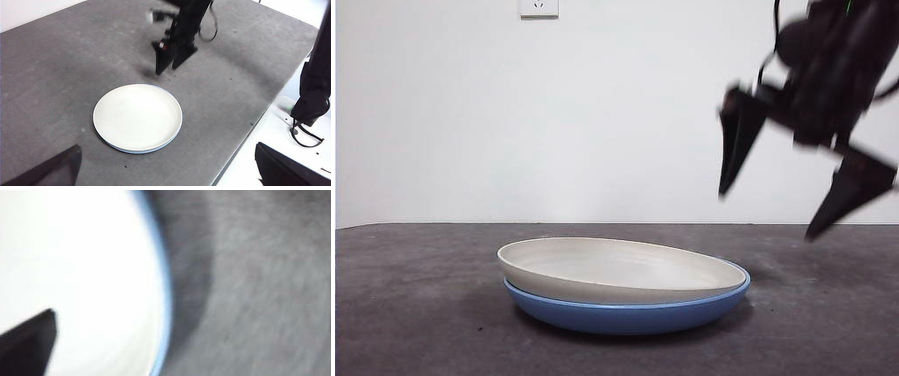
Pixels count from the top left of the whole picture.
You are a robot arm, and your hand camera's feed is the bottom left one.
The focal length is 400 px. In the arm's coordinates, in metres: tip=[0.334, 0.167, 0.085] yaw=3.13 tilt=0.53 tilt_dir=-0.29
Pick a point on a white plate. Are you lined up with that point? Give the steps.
White plate: pixel (4, 254)
Going straight down, the gripper lands at: (264, 265)
Gap right in the picture: about -0.151 m
Gap up in the picture: about -0.014 m (measured in the arm's xy plane; from this camera angle, the point appears above the landing spot)
Picture right, in the arm's axes = (cos(yaw), sin(yaw)) = (cos(3.13), sin(3.13)) = (-1.000, 0.012)
Picture up, in the arm's axes = (-sin(yaw), cos(yaw)) = (-0.012, -1.000)
Move = gap right * picture right + gap up * picture up = -0.151 * (-1.000, 0.012) + (-0.014) * (-0.012, -1.000) = (0.151, 0.012) m
New position = tip + move = (0.334, 0.167) + (0.151, 0.012) = (0.485, 0.179) m
Length of the move = sqrt(0.151^2 + 0.012^2) = 0.151 m
Lined up (within 0.02 m)? 0.151 >= 0.02, so no
